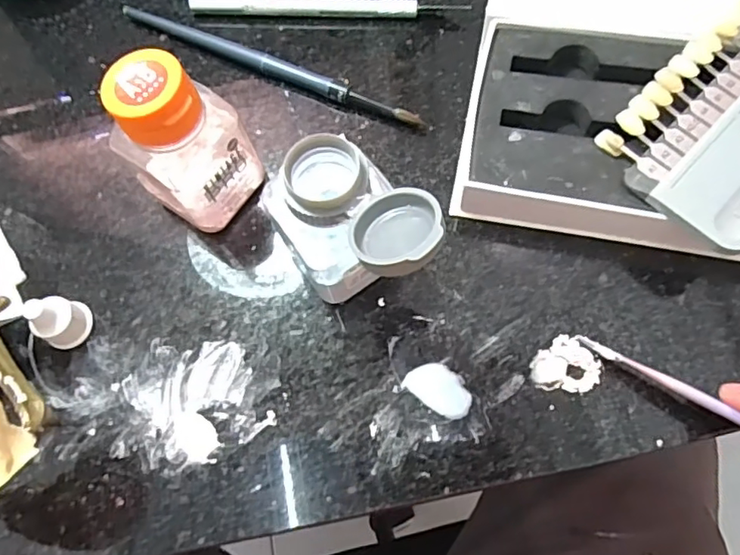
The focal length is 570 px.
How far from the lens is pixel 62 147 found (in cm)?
27.5

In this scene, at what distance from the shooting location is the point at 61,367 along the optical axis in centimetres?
23.6

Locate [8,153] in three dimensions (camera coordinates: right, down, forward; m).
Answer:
(-0.174, -0.060, 0.272)

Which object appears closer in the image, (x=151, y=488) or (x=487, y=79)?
(x=151, y=488)

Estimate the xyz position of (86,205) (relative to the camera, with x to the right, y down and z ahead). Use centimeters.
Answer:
(-13.1, -3.3, 26.1)

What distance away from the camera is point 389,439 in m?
0.22

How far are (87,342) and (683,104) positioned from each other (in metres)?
0.26

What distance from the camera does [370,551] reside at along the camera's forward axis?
0.82 m

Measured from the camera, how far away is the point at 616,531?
42.8cm

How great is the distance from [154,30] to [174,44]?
0.01m

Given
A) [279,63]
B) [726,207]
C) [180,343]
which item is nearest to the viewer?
[726,207]

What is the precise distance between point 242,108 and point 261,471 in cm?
16.5

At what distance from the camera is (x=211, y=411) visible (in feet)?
0.74

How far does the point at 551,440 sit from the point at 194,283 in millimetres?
158

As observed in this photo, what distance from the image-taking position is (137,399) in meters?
0.23

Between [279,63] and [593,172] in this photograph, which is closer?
[593,172]

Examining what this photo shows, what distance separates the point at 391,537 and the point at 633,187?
739 millimetres

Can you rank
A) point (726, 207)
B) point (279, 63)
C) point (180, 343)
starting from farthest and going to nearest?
1. point (279, 63)
2. point (180, 343)
3. point (726, 207)

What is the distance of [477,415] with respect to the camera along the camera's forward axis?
21.9cm

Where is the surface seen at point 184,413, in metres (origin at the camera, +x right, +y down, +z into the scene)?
(-0.074, 0.054, 0.227)

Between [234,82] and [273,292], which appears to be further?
[234,82]

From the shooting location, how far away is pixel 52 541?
0.705 feet

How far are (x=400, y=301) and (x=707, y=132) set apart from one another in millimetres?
135
